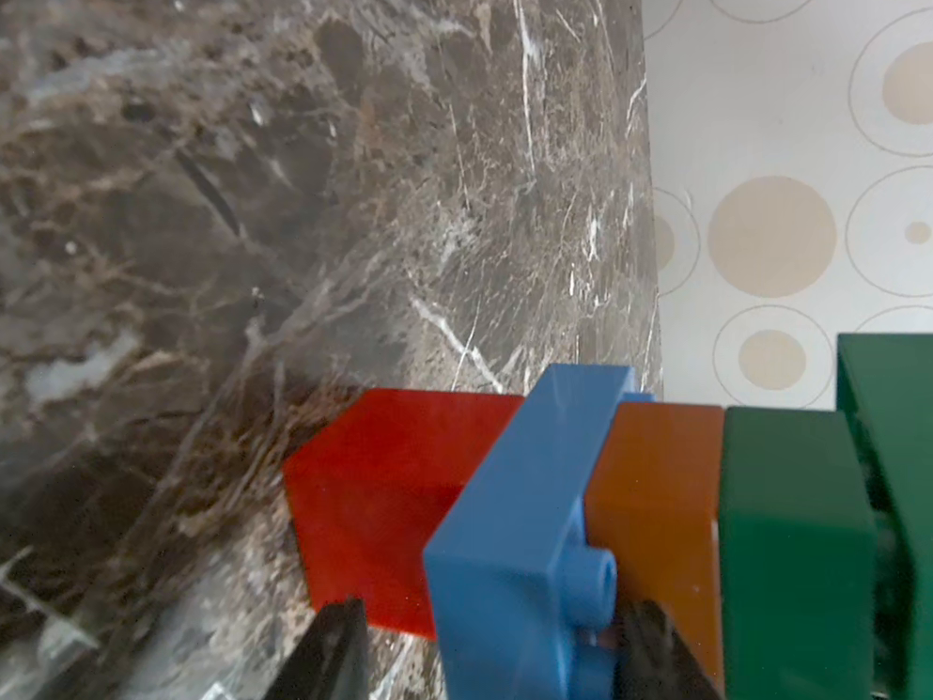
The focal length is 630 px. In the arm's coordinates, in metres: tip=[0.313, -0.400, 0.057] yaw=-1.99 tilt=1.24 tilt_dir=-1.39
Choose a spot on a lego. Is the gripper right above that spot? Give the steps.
Lego: at (522, 584)
Going straight down, the gripper lands at: (485, 634)
Gap right in the picture ~ -0.010 m (as if seen from straight overhead; perspective puts the point's pixel right of the landing spot)
Gap up in the picture ~ 0.011 m
Picture right, in the arm's axes = (cos(yaw), sin(yaw)) = (cos(-1.99), sin(-1.99)) = (-0.407, -0.913)
Picture up, in the arm's axes = (-sin(yaw), cos(yaw)) = (0.913, -0.407)
Move = gap right * picture right + gap up * picture up = -0.010 * (-0.407, -0.913) + 0.011 * (0.913, -0.407) = (0.014, 0.005) m
Goal = tip + move = (0.313, -0.400) + (0.014, 0.005) = (0.327, -0.395) m
Distance to move = sqrt(0.014**2 + 0.005**2) = 0.015 m
Lined up (within 0.02 m)? 0.015 < 0.02, so yes
